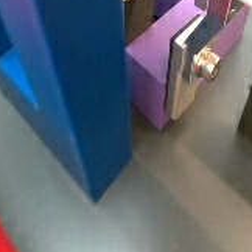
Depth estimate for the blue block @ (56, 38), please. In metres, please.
0.070 metres
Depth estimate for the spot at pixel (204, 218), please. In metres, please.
0.121 metres
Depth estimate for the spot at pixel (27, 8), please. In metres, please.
0.066 metres
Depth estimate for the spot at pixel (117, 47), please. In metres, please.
0.092 metres
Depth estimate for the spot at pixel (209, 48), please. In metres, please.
0.118 metres
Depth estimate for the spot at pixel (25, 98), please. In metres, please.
0.124 metres
